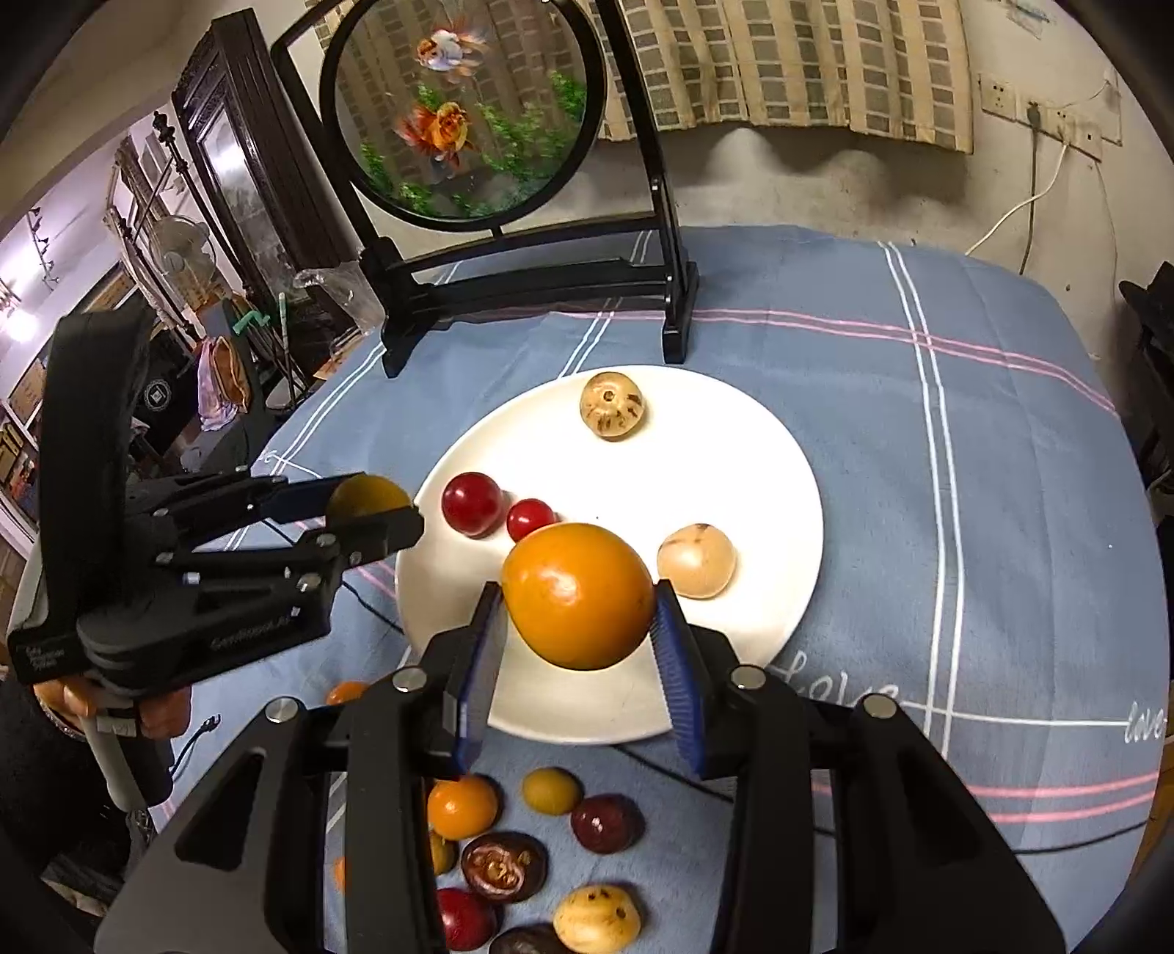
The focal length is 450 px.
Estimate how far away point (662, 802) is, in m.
0.172
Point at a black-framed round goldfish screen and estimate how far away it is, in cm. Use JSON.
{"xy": [470, 109], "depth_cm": 28.9}
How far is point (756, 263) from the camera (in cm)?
41.5
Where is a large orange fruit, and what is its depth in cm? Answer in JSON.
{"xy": [577, 595], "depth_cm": 9.9}
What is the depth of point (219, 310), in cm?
138.4
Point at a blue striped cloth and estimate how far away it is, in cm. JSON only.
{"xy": [954, 514], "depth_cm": 20.0}
